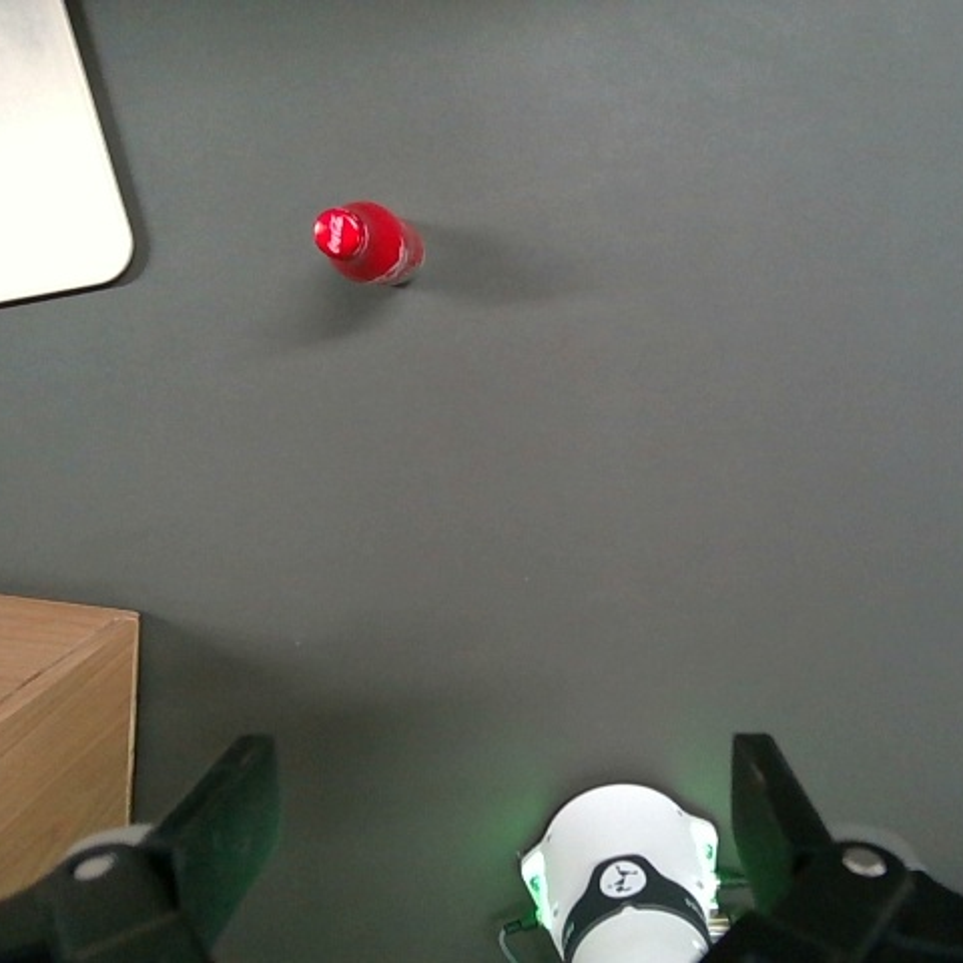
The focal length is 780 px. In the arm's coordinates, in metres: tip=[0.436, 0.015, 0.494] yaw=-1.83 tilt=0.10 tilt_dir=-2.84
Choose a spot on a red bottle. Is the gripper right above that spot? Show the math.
Red bottle: at (366, 241)
Spot straight below the gripper: (503, 420)
Error right in the image ≈ -0.077 m
Error up in the image ≈ 0.132 m
Image right, in the arm's axes = (cos(yaw), sin(yaw)) = (cos(-1.83), sin(-1.83)) = (-0.256, -0.967)
Image up, in the arm's axes = (-sin(yaw), cos(yaw)) = (0.967, -0.256)
Move = error right × image right + error up × image up = -0.077 × (-0.256, -0.967) + 0.132 × (0.967, -0.256) = (0.147, 0.041) m
New position = tip + move = (0.436, 0.015) + (0.147, 0.041) = (0.583, 0.056) m
Length of the move = √(0.147² + 0.041²) = 0.153 m
Lined up (within 0.02 m)? 0.153 ≥ 0.02, so no
